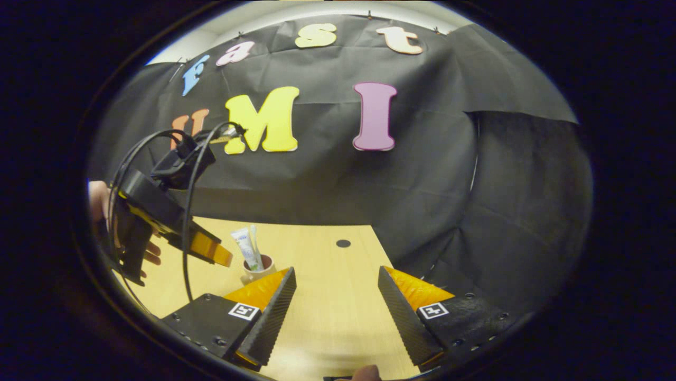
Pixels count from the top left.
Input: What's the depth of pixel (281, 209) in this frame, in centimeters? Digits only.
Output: 74.5
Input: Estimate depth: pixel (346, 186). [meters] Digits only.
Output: 0.688
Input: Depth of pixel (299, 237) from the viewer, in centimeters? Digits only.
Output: 66.1
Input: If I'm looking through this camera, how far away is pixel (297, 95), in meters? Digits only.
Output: 0.542
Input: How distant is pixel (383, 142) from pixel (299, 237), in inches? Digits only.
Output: 20.8
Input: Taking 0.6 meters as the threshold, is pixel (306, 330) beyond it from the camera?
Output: no
